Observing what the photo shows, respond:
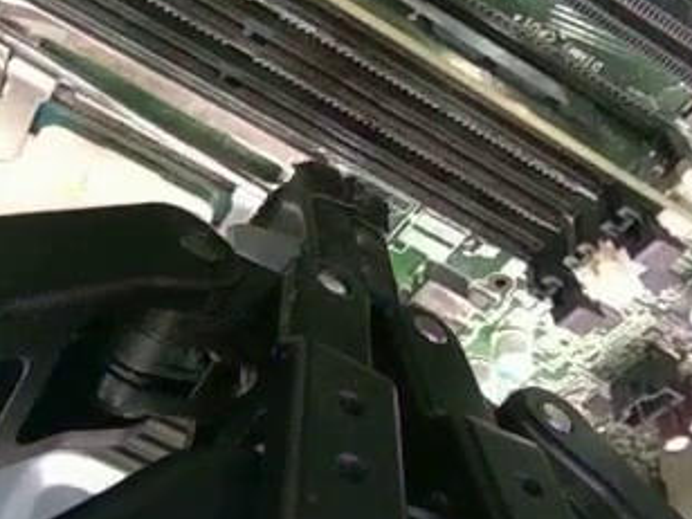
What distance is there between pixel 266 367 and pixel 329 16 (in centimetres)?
7.7

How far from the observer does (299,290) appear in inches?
4.57

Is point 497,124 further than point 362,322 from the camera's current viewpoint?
Yes

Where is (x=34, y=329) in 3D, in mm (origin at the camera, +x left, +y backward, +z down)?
(31, -88, 7)

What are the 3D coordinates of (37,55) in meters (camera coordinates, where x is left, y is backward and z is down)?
(0.058, -0.163, -0.039)

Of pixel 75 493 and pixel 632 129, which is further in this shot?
pixel 75 493

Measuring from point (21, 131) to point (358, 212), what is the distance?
7.1 centimetres

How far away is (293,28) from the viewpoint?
157 millimetres

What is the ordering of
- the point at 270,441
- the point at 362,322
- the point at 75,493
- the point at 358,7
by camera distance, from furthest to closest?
the point at 75,493
the point at 358,7
the point at 362,322
the point at 270,441

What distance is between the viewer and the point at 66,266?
92 mm

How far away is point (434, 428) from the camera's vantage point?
4.09 inches

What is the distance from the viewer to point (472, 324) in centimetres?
20.1

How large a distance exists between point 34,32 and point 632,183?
0.11m

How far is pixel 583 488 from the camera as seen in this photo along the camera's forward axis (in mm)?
110

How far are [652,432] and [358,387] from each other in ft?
0.47

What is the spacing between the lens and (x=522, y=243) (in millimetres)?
179

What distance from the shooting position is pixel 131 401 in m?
0.11

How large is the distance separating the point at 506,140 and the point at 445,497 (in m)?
0.09

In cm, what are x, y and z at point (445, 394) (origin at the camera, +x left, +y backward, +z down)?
(-1.2, -11.0, 1.6)

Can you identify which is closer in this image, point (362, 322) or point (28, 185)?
point (362, 322)

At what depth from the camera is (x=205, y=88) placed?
0.17 metres

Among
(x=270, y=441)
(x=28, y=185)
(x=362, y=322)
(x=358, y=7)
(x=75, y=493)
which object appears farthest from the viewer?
(x=75, y=493)
